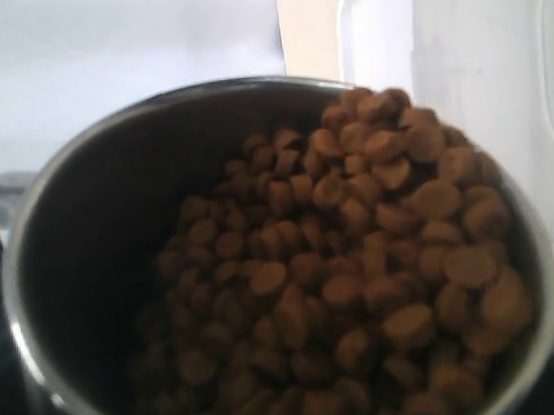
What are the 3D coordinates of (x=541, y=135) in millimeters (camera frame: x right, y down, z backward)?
(151, -41, -268)

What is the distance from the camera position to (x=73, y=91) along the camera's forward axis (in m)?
0.462

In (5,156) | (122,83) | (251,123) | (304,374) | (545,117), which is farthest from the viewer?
(122,83)

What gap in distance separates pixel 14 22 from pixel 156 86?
0.140 m

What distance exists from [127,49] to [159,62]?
0.034 meters

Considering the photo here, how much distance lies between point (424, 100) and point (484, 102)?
0.190 feet

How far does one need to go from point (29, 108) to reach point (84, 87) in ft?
0.178

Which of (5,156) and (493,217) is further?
(5,156)

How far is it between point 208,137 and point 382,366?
0.065m

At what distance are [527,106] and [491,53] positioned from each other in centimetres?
4.1

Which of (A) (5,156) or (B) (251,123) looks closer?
(B) (251,123)

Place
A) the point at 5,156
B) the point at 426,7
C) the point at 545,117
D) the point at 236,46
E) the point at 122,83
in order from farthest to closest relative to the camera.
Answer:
the point at 236,46 → the point at 122,83 → the point at 5,156 → the point at 426,7 → the point at 545,117

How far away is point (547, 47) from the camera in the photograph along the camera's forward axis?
255 millimetres

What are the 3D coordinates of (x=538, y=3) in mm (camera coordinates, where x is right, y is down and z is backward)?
(143, -112, -252)

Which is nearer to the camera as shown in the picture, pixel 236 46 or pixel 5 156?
pixel 5 156

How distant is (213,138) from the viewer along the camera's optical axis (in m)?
0.111

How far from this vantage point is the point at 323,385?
0.207 feet

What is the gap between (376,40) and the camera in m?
0.390

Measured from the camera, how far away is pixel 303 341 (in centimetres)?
7.5

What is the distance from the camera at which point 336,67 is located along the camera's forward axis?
1.493 feet

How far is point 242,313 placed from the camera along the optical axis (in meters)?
0.084

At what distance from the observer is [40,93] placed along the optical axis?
17.79 inches

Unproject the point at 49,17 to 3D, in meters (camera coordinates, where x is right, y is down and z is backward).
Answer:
(-0.221, -0.185, -0.453)
